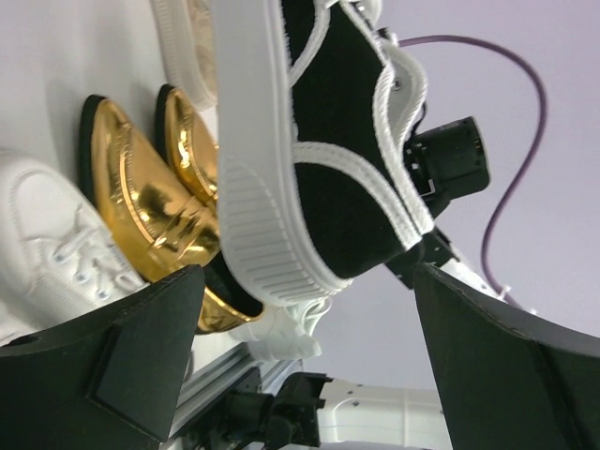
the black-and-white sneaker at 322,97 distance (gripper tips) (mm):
69
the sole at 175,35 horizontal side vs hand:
left
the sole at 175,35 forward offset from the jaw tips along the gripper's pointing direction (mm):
397
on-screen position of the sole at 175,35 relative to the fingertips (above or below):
above
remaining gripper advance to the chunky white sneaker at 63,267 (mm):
57
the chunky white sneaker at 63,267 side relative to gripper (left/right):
left
